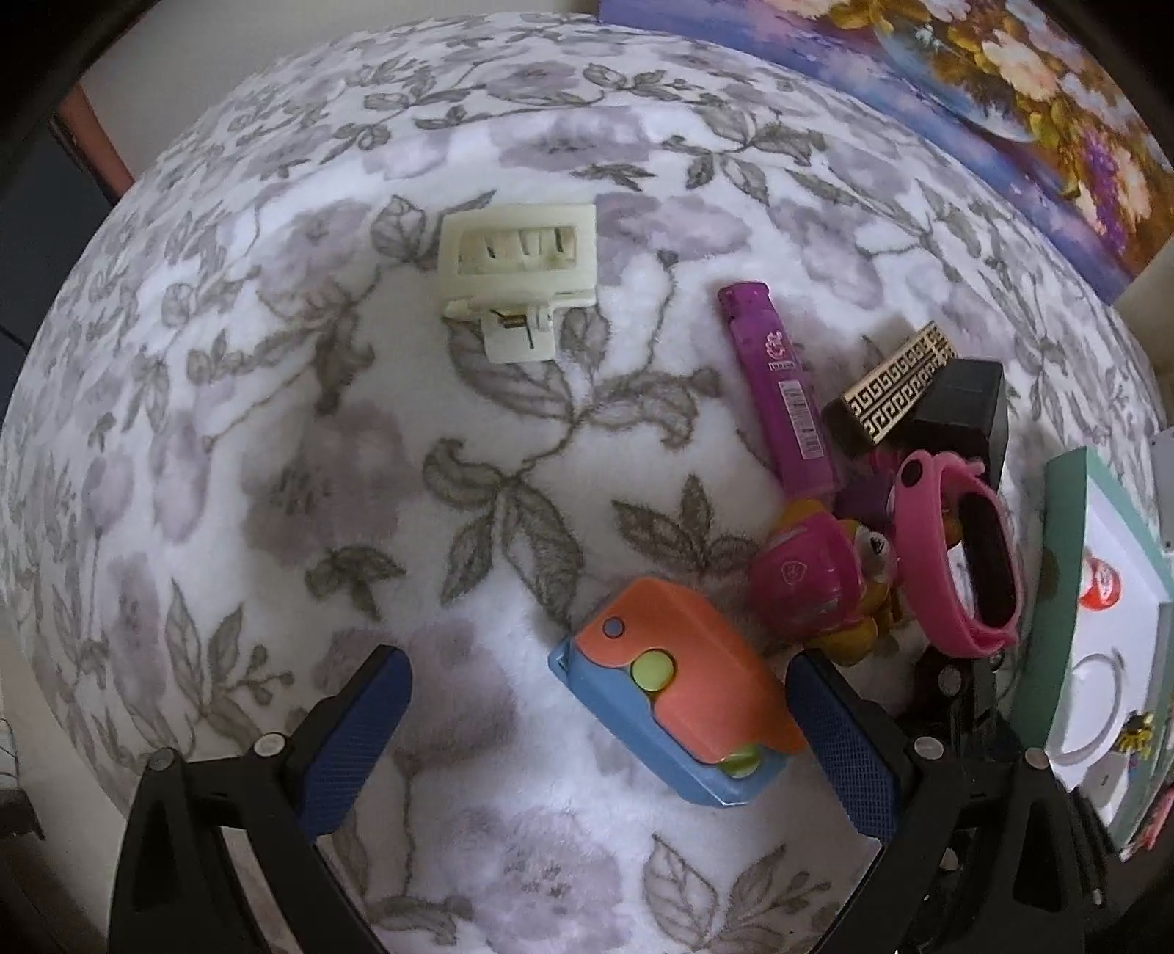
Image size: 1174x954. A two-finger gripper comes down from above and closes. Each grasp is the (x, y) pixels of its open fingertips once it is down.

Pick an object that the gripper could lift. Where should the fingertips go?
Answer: [[418, 299], [627, 291]]

